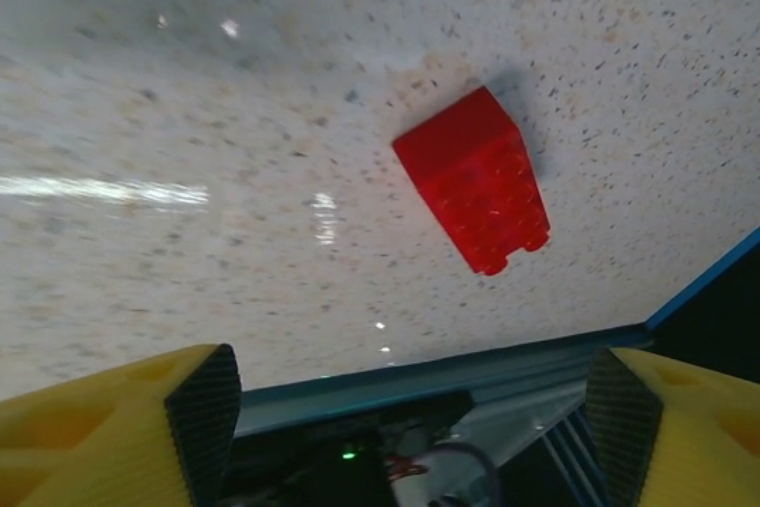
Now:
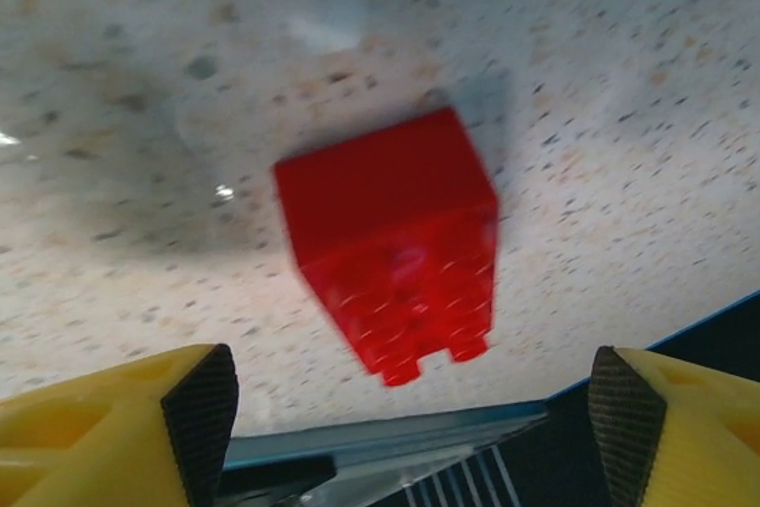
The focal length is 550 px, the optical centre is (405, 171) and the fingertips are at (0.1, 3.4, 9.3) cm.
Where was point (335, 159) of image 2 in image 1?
[424, 130]
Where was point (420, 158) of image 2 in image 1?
[471, 118]
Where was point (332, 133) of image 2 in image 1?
[420, 116]
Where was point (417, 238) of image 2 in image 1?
[477, 162]
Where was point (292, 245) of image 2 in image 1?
[411, 182]
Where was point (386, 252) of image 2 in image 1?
[461, 176]
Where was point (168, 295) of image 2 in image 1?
[341, 239]
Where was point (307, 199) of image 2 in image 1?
[414, 155]
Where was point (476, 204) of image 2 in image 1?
[506, 136]
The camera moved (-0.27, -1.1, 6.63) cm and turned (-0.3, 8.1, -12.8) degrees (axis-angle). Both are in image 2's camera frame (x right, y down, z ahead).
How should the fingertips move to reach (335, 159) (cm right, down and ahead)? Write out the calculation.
Match in image 1: (424, 130)
Lens distortion: small
Corrected for the turn = (424, 130) rotated by (0.3, -8.1, 12.8) degrees = (356, 124)
Disparity in y = 124 − 159 = -35 px
Pixels from centre = 124 − 171 = -47 px
Depth = (focal length × move down − pixels from centre × move ahead) ÷ disparity = (550 × (-1.1) − (-47) × 6.63) ÷ (-35) = (-605 − (-311.61)) ÷ (-35) = -293.39 ÷ (-35) = 8.4 cm
Right of the camera = (x − centre x) × depth ÷ focal length = (335 − 405) × 8.4 ÷ 550 = -1.1 cm
Down from the camera = (y − centre y) × depth ÷ focal length = (159 − 171) × 8.4 ÷ 550 = -0.2 cm
Offset = (right, down, depth) − fingertips = (-1.1, -0.2, 8.4) − (0.1, 3.4, 9.3) = (-1.2, -3.6, -0.9) cm
Would the fingertips close on that exact spot? no
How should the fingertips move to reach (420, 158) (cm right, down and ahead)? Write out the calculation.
Match in image 1: (471, 118)
Lens distortion: small
Corrected for the turn = (471, 118) rotated by (0.3, -8.1, 12.8) degrees = (404, 123)
Disparity in y = 123 − 158 = -35 px
Pixels from centre = 123 − 171 = -48 px
Depth = (focal length × move down − pixels from centre × move ahead) ÷ disparity = (550 × (-1.1) − (-48) × 6.63) ÷ (-35) = (-605 − (-318.24)) ÷ (-35) = -286.76 ÷ (-35) = 8.2 cm
Right of the camera = (x − centre x) × depth ÷ focal length = (420 − 405) × 8.2 ÷ 550 = 0.2 cm
Down from the camera = (y − centre y) × depth ÷ focal length = (158 − 171) × 8.2 ÷ 550 = -0.2 cm
Offset = (right, down, depth) − fingertips = (0.2, -0.2, 8.2) − (0.1, 3.4, 9.3) = (0.1, -3.6, -1.1) cm
Would the fingertips close on that exact spot? no
